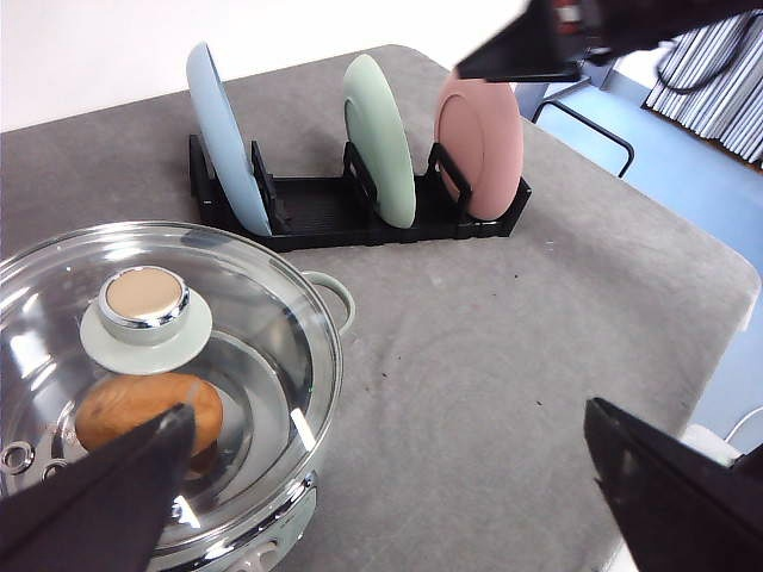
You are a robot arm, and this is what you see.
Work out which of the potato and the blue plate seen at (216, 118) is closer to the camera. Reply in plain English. That's the potato.
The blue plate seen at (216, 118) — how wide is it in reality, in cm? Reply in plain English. Just about 3.1 cm.
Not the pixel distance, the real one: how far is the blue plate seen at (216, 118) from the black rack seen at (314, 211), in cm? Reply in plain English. ~21.8 cm
